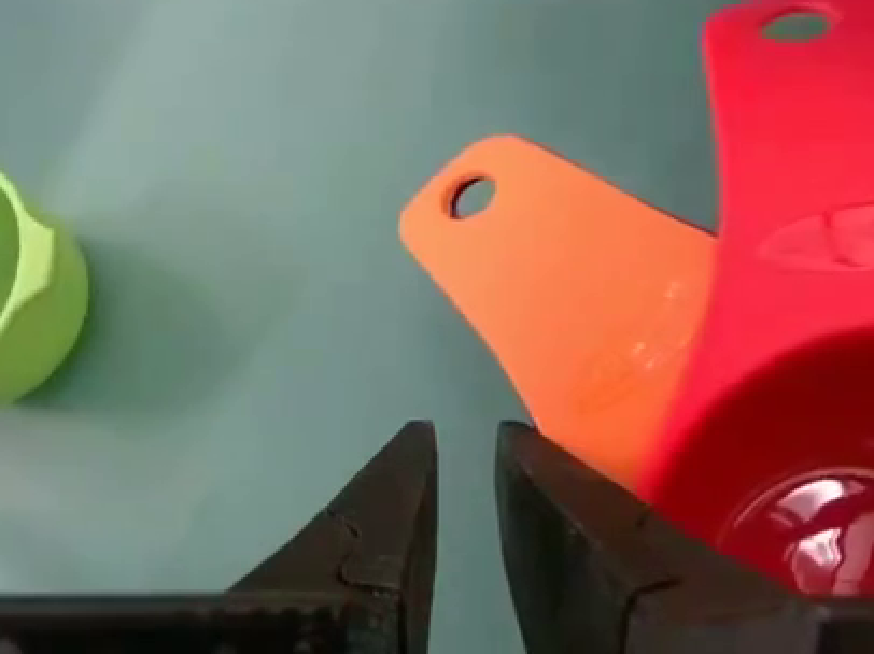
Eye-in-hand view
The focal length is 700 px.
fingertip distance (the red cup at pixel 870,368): 6 centimeters.
